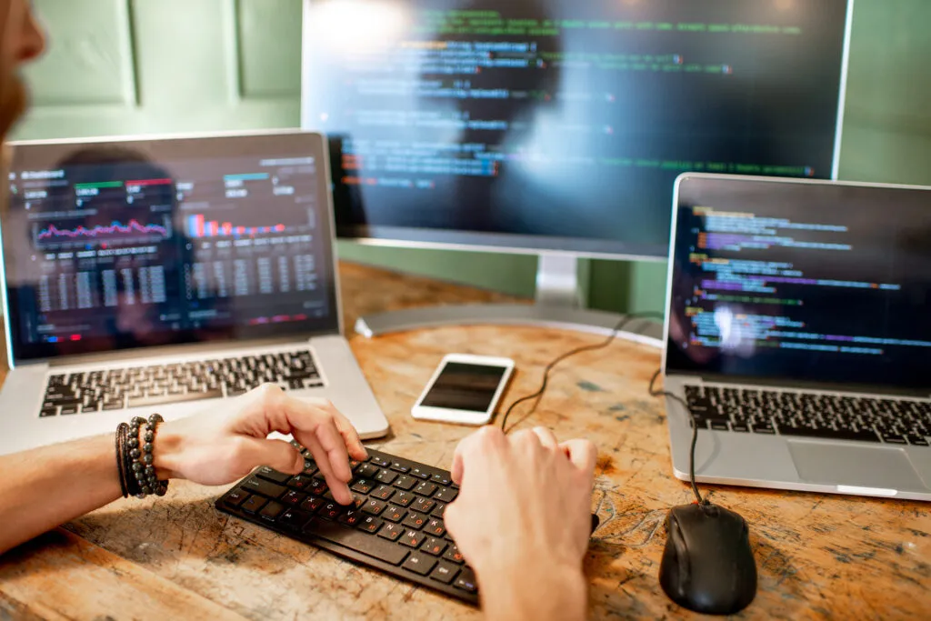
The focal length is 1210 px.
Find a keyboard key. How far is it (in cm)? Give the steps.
Location: (357, 540)
Edge pixels: (308, 525), (405, 556)
Span in pixels = √((405 − 308)² + (556 − 525)²) = 102 px
Physical span ≈ 7.8 cm
Distance = focal length × physical span ÷ span in pixels = 1210 × 7.8 ÷ 102 = 92.5 cm
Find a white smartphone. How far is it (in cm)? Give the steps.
Location: (464, 389)
Edge pixels: (413, 415), (513, 365)
Span in pixels = √((513 − 413)² + (415 − 365)²) = 112 px
Physical span ≈ 10.6 cm
Distance = focal length × physical span ÷ span in pixels = 1210 × 10.6 ÷ 112 = 114.5 cm
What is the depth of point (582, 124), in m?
1.221
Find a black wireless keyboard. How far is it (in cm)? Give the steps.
Location: (366, 522)
Edge pixels: (233, 487), (471, 571)
Span in pixels = √((471 − 233)² + (571 − 487)²) = 252 px
Physical span ≈ 19.7 cm
Distance = focal length × physical span ÷ span in pixels = 1210 × 19.7 ÷ 252 = 94.6 cm
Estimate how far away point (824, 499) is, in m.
0.989
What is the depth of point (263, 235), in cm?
120.7
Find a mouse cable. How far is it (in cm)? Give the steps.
Location: (575, 352)
Edge pixels: (501, 419), (654, 311)
Span in pixels = √((654 − 501)² + (419 − 311)²) = 187 px
Physical span ≈ 20.5 cm
Distance = focal length × physical span ÷ span in pixels = 1210 × 20.5 ÷ 187 = 132.6 cm
